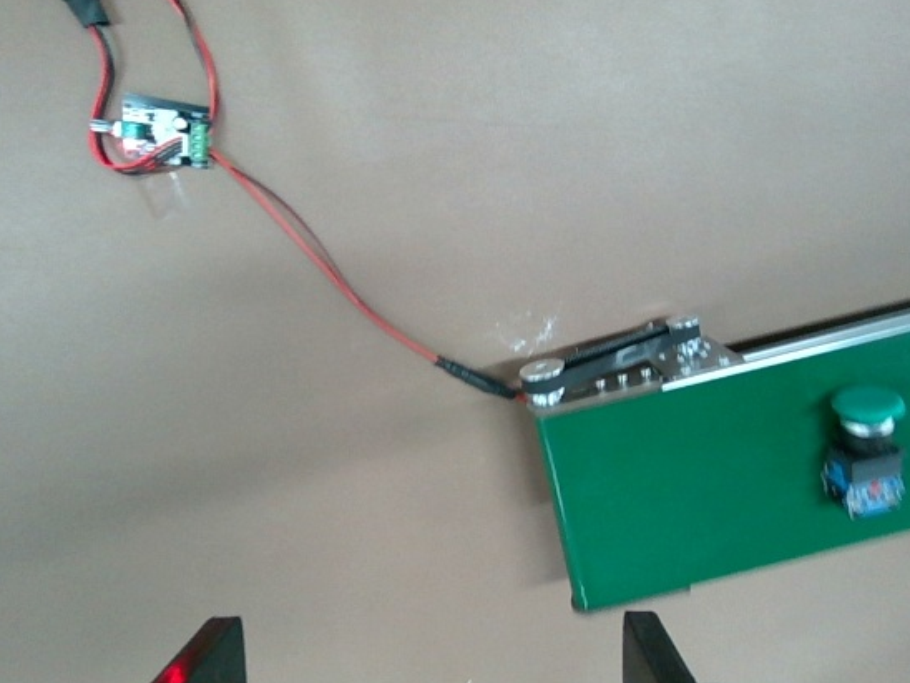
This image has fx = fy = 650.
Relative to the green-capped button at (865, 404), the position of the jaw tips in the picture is lower.
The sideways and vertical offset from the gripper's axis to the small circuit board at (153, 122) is 180 millimeters left and 197 millimeters up.
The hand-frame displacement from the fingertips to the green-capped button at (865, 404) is 251 millimeters right, 30 millimeters up and 237 millimeters forward.
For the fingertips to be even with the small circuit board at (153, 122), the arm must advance 227 millimeters.
